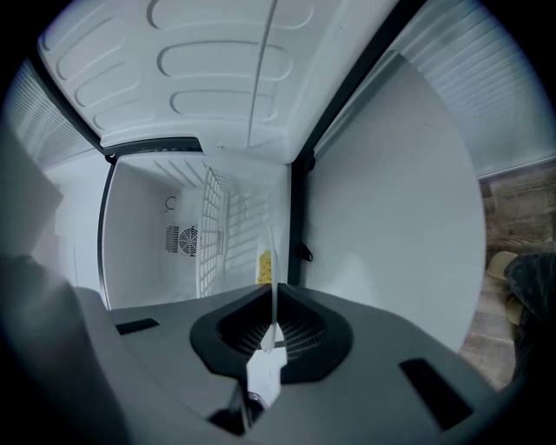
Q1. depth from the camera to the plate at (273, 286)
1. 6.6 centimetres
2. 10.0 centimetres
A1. 2

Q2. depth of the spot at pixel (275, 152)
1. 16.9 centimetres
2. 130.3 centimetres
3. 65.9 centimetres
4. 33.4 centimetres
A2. 1

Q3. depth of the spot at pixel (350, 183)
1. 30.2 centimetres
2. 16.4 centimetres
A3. 2

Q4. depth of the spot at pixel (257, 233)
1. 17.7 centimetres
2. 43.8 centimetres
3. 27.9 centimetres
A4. 2

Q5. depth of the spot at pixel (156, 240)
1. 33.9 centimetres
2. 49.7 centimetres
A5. 1

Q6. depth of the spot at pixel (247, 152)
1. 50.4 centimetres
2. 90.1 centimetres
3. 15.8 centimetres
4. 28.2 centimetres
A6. 3

